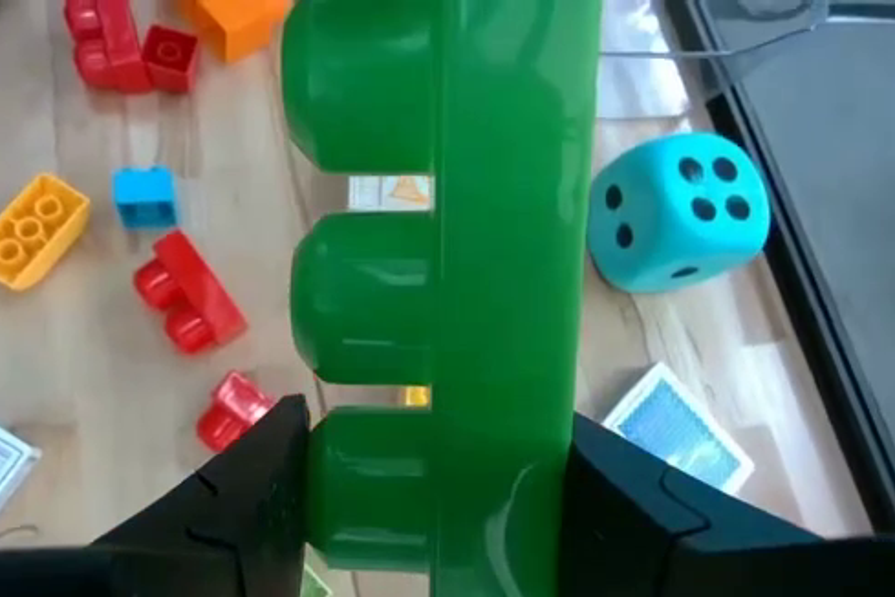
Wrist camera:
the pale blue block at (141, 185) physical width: 0.033m
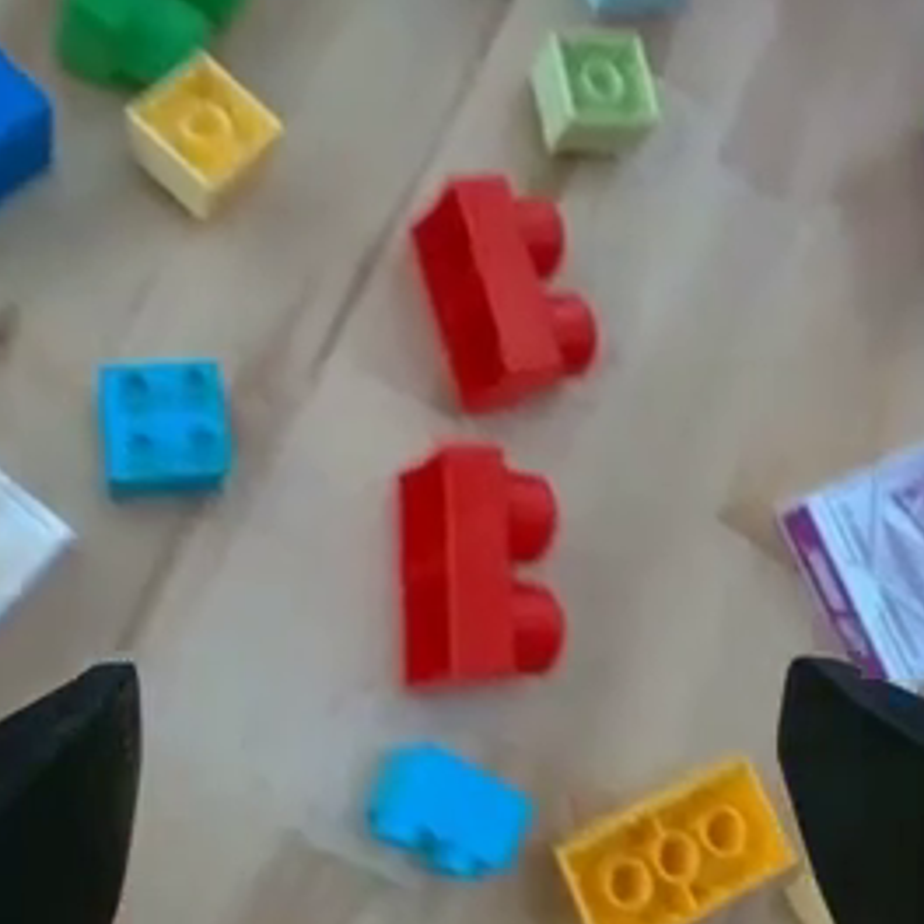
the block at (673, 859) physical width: 0.034m
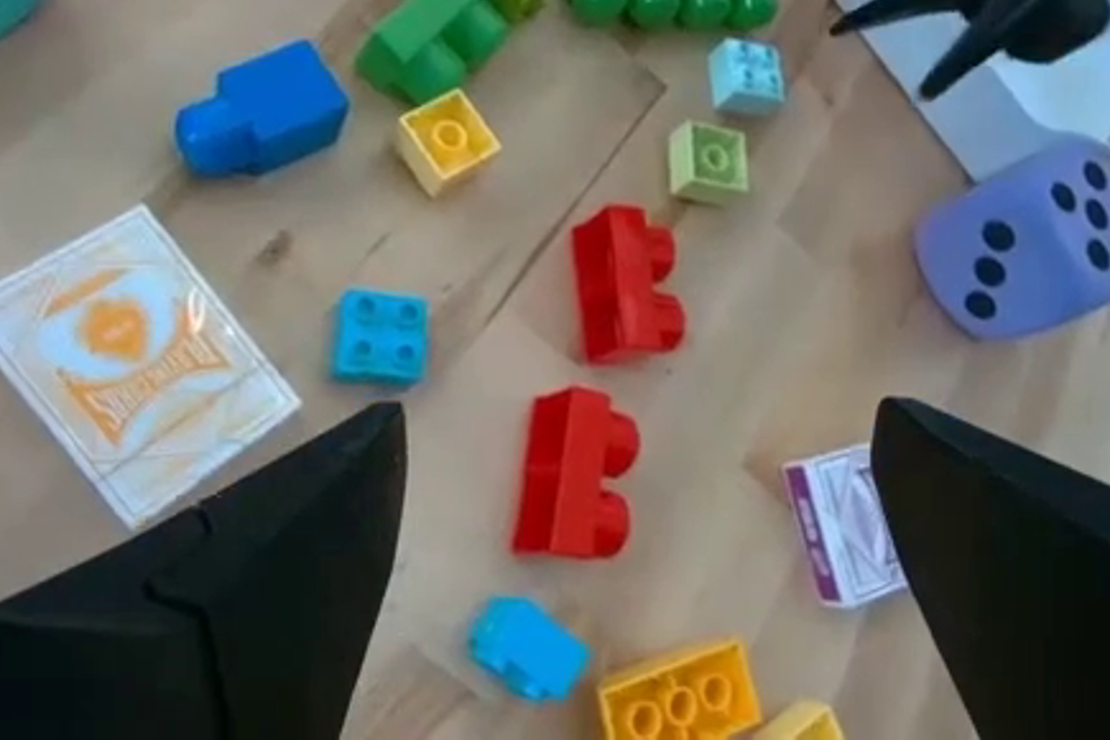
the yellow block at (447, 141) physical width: 0.037m
